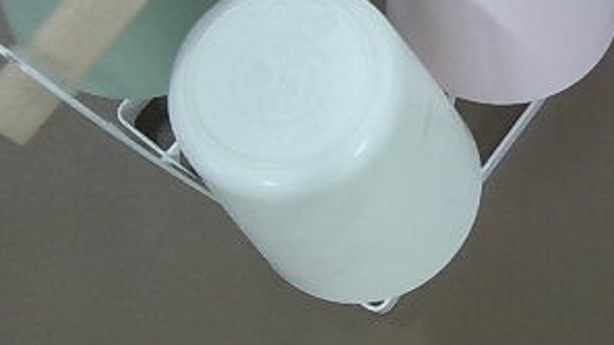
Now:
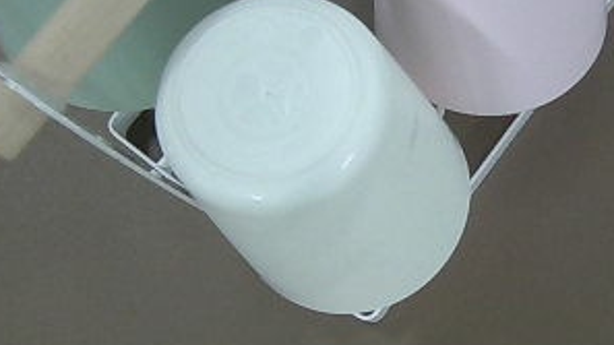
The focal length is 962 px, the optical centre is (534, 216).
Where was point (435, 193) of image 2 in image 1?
[446, 181]
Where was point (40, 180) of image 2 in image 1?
[49, 167]
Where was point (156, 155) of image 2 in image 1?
[166, 142]
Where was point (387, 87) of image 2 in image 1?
[401, 74]
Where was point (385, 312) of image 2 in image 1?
[395, 303]
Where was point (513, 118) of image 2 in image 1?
[525, 107]
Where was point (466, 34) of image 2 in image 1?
[479, 21]
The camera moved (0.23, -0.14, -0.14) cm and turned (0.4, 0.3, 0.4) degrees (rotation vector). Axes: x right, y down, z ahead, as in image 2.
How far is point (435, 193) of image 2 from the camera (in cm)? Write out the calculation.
In image 1: (446, 181)
Lens distortion: small
With the camera's turn undone = (446, 181) rotated by (-0.4, -0.3, -0.4) degrees = (441, 188)
Disparity in x = 441 − 435 = 6 px, too small to triangulate
Depth ≈ 26.5 cm
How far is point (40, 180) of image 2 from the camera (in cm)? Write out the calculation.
In image 1: (49, 167)
Lens distortion: small
With the camera's turn undone = (49, 167) rotated by (-0.4, -0.3, -0.4) degrees = (43, 177)
Disparity in x = 43 − 40 = 3 px, too small to triangulate
Depth ≈ 37.9 cm
